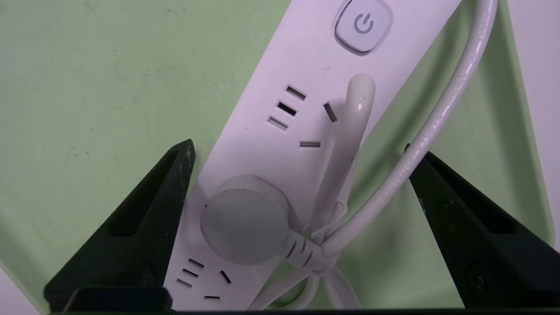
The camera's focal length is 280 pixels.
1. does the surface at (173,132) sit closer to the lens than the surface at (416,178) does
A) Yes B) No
B
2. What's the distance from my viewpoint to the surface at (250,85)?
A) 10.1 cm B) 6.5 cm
A
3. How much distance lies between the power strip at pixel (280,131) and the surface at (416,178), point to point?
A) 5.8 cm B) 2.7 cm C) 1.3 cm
A
